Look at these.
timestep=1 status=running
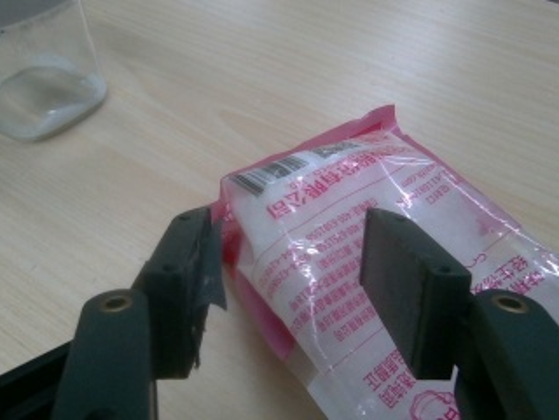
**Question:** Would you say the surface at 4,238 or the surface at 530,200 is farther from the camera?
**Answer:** the surface at 530,200

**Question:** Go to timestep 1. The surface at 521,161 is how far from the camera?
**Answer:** 256 mm

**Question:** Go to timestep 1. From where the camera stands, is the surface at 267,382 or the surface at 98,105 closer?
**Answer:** the surface at 267,382

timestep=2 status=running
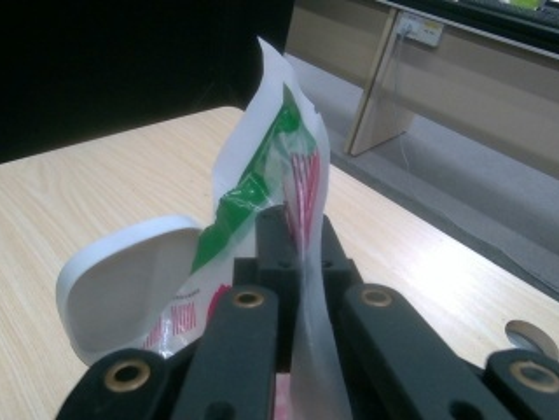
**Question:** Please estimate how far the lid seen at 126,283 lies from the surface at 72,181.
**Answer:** 341 mm

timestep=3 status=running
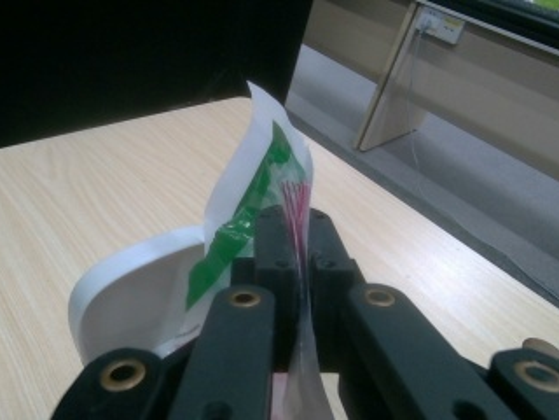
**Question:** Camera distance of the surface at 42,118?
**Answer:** 800 mm

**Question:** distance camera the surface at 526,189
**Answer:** 2155 mm

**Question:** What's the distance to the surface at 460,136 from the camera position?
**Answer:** 2467 mm

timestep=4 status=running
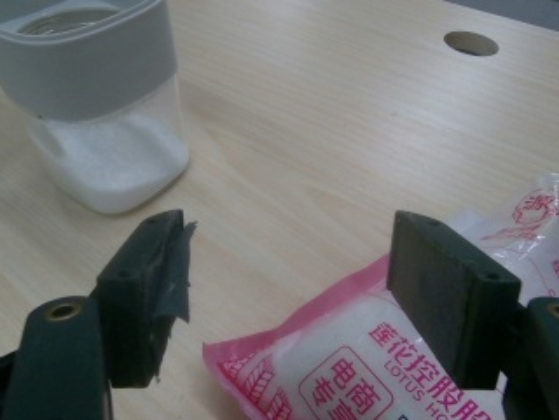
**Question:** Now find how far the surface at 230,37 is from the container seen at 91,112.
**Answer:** 237 mm

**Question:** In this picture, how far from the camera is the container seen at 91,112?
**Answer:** 158 mm

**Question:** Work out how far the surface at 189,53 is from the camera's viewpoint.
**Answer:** 335 mm

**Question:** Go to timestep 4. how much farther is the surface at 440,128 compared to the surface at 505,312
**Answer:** 216 mm

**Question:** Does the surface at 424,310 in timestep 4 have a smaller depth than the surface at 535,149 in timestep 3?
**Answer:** yep

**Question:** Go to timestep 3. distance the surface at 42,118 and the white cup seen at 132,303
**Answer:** 836 mm

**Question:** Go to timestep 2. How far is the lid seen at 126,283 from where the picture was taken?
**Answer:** 164 mm

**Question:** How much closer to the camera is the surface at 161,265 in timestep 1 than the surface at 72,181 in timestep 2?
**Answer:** 372 mm

